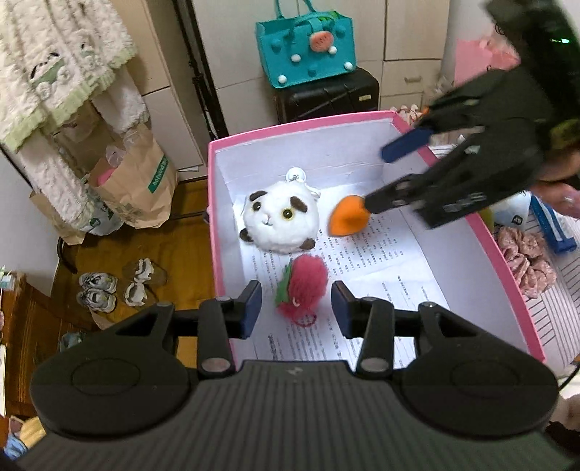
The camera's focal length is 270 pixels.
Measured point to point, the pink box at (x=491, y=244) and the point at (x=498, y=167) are 0.10 m apart.
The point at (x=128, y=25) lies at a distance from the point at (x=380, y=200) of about 1.07 m.
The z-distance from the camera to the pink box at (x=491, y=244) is 0.17 m.
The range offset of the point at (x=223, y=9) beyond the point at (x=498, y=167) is 0.56 m.
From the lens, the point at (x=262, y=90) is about 0.95 m away.
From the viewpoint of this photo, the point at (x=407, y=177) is 0.17 m away.
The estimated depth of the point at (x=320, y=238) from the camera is 0.31 m.
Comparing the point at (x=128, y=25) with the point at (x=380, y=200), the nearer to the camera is the point at (x=380, y=200).
